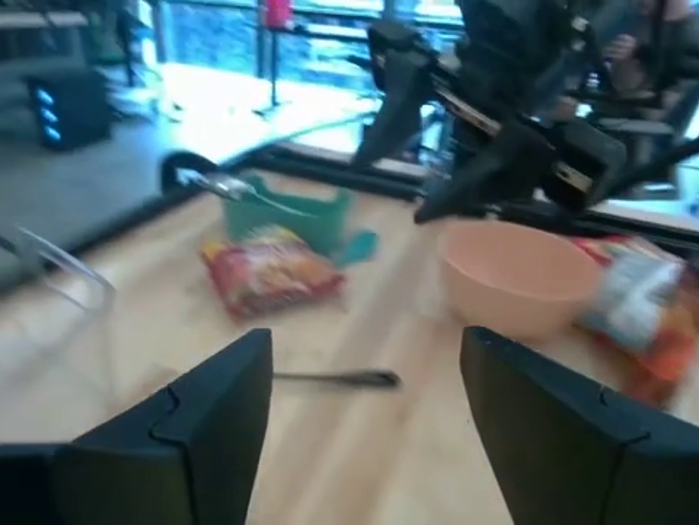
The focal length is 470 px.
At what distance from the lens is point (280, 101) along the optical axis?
5.205 metres

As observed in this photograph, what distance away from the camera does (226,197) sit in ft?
1.837

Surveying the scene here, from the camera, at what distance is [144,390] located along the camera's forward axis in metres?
0.363

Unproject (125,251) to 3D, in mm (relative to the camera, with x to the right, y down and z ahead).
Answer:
(-264, -13, 544)

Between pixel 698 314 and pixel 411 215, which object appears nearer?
pixel 698 314

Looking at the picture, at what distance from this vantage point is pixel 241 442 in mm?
78

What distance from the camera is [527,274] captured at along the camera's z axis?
503 millimetres

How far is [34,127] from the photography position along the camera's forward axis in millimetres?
3777

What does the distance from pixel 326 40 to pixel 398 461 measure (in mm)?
5215

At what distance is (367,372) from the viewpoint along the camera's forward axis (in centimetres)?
39.8

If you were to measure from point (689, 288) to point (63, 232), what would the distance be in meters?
2.654

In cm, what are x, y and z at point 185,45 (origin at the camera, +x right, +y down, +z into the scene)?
(-177.3, -233.7, 502.2)

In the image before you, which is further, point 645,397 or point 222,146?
point 222,146

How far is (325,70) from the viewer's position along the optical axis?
5.058m

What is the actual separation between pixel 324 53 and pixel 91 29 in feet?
7.278

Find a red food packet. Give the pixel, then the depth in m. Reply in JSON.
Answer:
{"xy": [278, 270], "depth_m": 0.455}

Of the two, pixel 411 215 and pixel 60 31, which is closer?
pixel 411 215

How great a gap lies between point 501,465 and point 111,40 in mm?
5402
